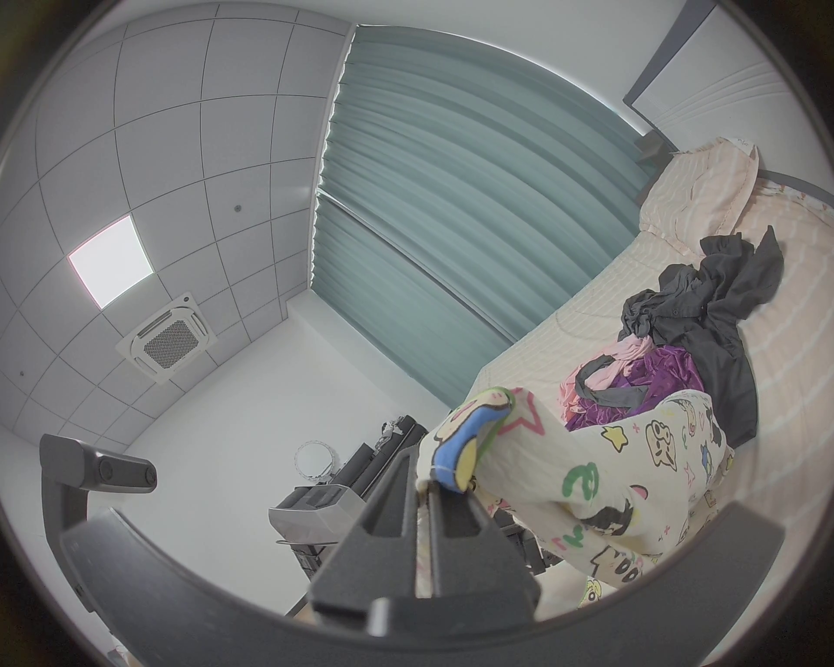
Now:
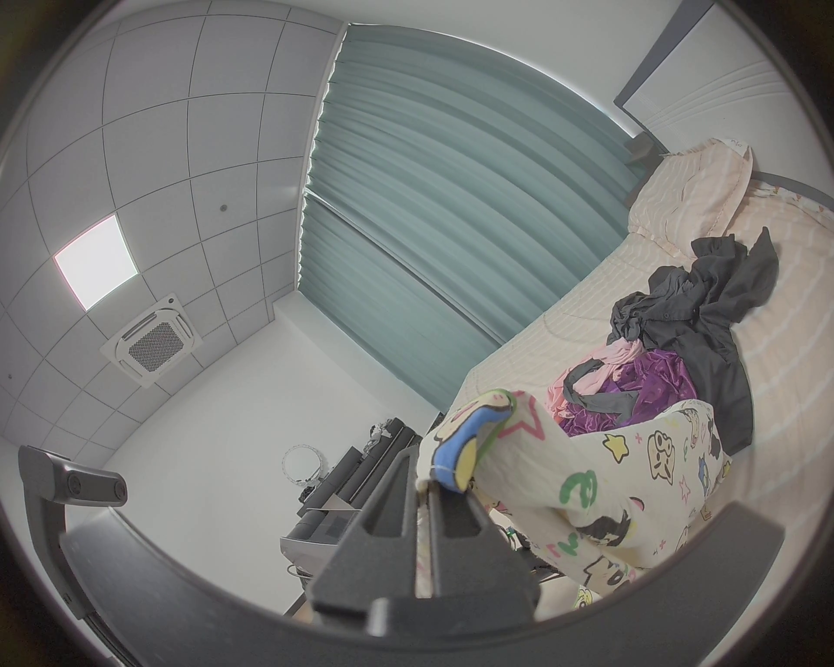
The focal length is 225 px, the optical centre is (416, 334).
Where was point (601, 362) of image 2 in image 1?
[612, 358]
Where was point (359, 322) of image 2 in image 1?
[371, 320]
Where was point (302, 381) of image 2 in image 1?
[315, 378]
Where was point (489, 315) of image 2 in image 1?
[501, 313]
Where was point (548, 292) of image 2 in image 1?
[560, 290]
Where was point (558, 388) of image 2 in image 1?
[570, 384]
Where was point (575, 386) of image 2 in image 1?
[587, 381]
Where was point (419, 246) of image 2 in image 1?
[432, 245]
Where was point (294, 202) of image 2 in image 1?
[307, 202]
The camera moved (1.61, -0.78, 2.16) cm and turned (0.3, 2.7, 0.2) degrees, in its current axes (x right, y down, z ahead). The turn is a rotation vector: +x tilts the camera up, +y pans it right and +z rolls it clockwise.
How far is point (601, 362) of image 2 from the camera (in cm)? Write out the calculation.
Same point in image 1: (612, 358)
Lens distortion: too large to triangulate
Depth by eye: about 50.5 cm
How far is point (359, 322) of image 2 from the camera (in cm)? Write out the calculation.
Same point in image 1: (371, 320)
Lens distortion: small
Corrected for the turn = (371, 320) rotated by (-0.3, -2.7, -0.2) degrees = (360, 321)
Shift in x = 360 - 359 = 1 px, too small to triangulate
Depth by eye: about 291.1 cm
